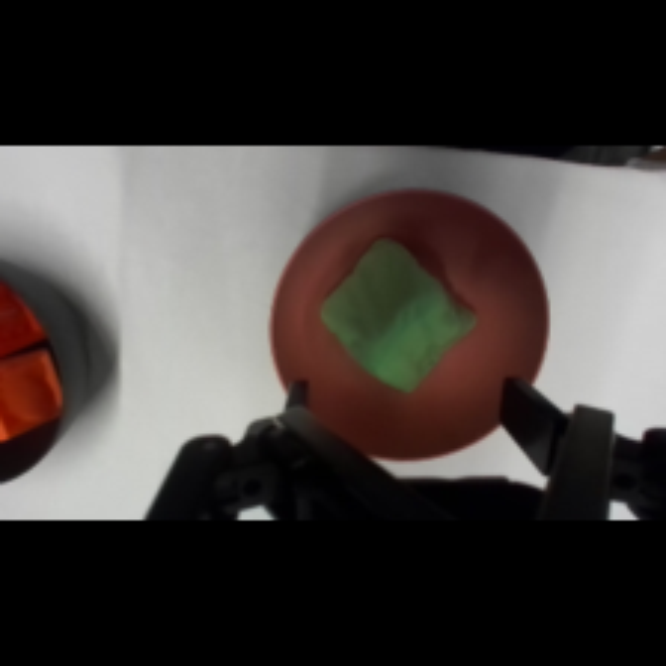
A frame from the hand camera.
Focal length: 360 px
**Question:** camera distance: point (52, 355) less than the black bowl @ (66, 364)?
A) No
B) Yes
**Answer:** A

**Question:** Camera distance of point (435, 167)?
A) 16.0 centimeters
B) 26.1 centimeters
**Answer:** B

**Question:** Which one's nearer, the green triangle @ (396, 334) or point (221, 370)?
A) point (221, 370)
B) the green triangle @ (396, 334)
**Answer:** B

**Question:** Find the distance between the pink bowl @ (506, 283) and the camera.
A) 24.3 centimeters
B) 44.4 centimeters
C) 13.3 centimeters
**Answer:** A

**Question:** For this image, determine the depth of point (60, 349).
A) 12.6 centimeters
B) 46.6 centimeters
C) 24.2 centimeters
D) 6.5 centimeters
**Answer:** C

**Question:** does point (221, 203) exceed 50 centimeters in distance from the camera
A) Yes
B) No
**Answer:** B

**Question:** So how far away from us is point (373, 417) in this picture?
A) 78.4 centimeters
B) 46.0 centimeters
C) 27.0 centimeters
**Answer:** C

